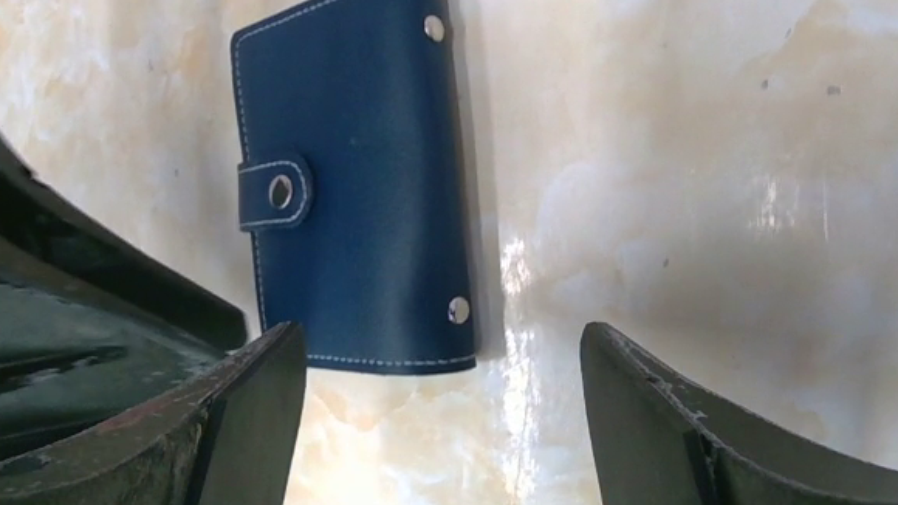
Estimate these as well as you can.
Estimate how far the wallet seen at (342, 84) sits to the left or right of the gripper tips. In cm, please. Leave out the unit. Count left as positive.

2.8

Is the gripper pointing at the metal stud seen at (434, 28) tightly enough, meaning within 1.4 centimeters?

No.

